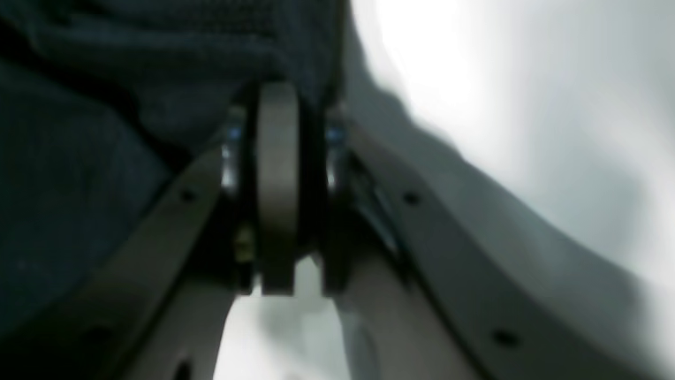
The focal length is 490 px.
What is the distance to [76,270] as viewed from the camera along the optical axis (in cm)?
17.0

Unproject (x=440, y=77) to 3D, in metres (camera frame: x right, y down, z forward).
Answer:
(0.022, -0.025, 0.107)

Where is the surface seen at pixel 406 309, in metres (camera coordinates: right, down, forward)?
(0.010, 0.017, 0.073)

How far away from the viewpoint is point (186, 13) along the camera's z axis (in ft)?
0.421

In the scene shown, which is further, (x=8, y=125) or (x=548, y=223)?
(x=8, y=125)

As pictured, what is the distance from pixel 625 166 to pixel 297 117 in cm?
6.3

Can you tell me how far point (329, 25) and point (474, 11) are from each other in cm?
3.1

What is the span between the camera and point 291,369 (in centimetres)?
14.2

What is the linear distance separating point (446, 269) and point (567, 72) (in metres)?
0.053

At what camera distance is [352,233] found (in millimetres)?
92

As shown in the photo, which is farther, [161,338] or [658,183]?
[658,183]

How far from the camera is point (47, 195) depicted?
6.70 inches

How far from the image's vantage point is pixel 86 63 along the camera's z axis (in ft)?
0.480

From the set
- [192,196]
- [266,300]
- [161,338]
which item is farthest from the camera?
[266,300]

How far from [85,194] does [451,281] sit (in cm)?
13.8

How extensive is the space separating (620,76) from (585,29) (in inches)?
0.43

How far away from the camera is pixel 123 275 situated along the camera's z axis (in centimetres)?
6.6

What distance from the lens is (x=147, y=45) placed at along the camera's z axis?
0.132 metres

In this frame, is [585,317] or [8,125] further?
[8,125]

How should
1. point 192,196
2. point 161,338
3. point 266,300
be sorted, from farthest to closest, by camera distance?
1. point 266,300
2. point 192,196
3. point 161,338

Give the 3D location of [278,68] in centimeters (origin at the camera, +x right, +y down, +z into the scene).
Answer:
(-1.5, -3.0, 11.7)

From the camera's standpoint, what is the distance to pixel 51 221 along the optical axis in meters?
0.172

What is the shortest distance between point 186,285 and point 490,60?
0.075 meters
